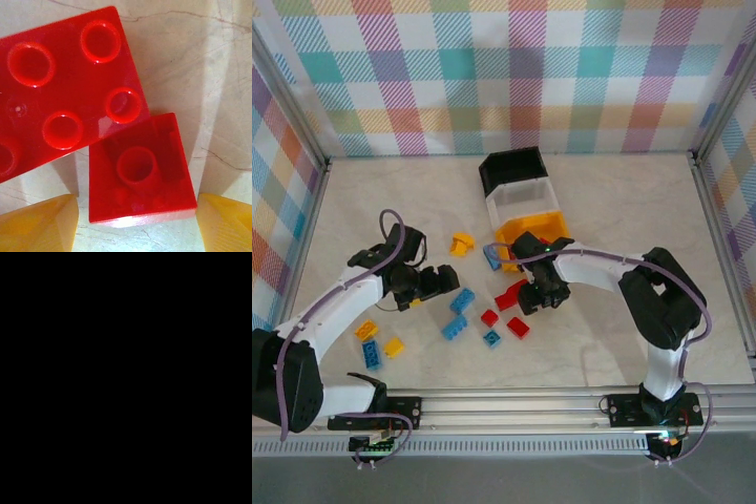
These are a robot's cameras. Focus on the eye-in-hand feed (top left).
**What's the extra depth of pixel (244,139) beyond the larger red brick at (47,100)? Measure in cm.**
2.9

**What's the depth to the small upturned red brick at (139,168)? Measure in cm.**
6.6

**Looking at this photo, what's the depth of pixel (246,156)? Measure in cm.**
8.1

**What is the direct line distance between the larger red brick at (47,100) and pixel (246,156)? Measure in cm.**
7.6

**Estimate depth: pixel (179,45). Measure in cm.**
6.8

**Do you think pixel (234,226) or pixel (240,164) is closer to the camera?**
pixel (234,226)

